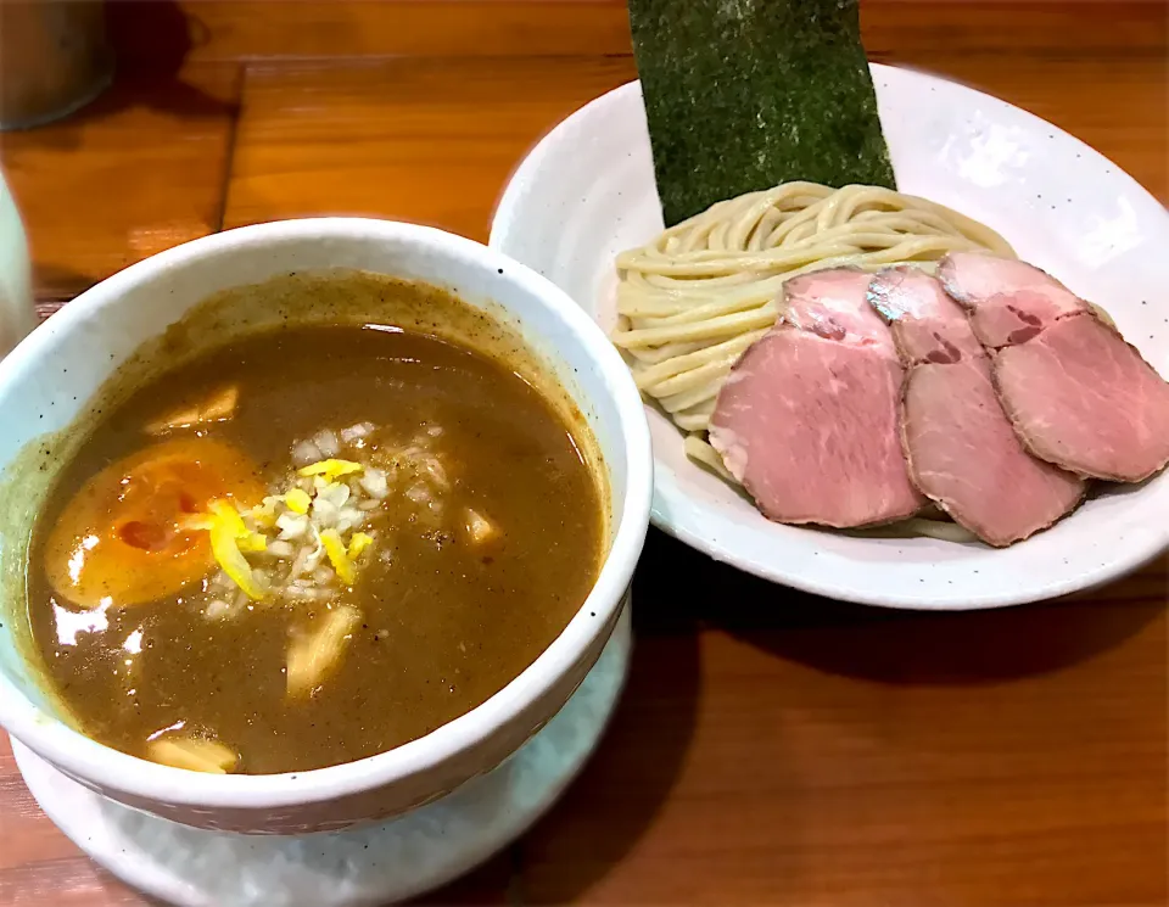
Q: Does the curry-colored broth located at (398, 599) measure less than 0.09 m from side to side? Reply YES or NO.
A: NO
Q: How broad is the coiled wheat noodle located at (748, 278)?
A: 0.126 m
Q: Longest side of the soft-boiled egg half located at (145, 522) — how long?
A: 0.054 m
Q: Distance from camera: which is greater, the bamboo shoot piece located at (199, 412) or the coiled wheat noodle located at (748, 278)?
A: The coiled wheat noodle
